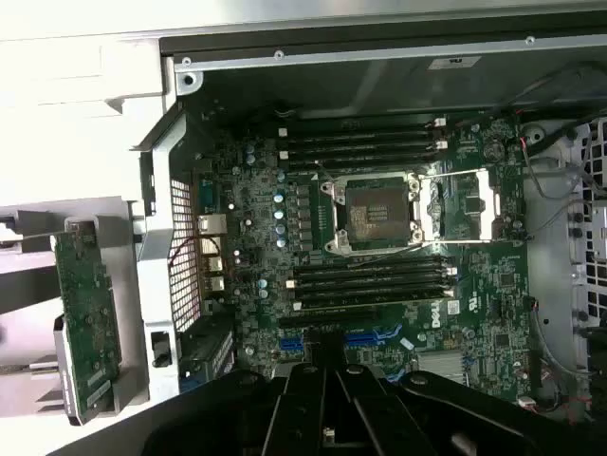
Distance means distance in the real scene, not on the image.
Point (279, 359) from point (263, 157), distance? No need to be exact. 8 inches
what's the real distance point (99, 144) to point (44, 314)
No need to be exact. 7 inches
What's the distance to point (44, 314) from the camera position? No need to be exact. 14 inches
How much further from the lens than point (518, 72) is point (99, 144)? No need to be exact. 4 inches
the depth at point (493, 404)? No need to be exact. 4 inches
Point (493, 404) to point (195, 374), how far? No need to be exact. 8 inches
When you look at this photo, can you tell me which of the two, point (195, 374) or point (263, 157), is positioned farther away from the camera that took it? Point (263, 157)
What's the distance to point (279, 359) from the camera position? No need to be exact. 14 inches
